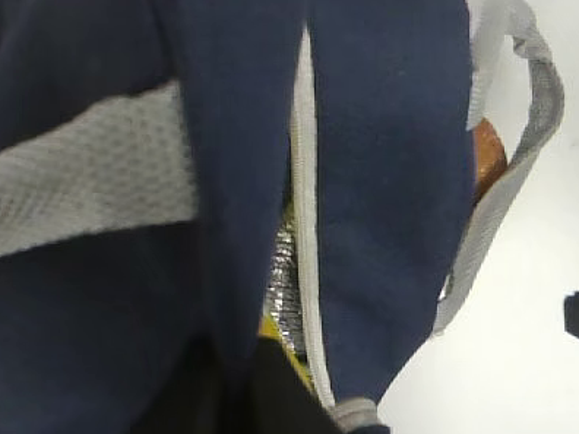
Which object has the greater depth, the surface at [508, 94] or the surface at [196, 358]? the surface at [508, 94]
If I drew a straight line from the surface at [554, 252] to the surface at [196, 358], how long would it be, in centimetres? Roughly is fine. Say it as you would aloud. thirty-five centimetres
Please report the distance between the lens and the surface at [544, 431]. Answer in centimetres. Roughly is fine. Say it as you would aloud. forty-two centimetres
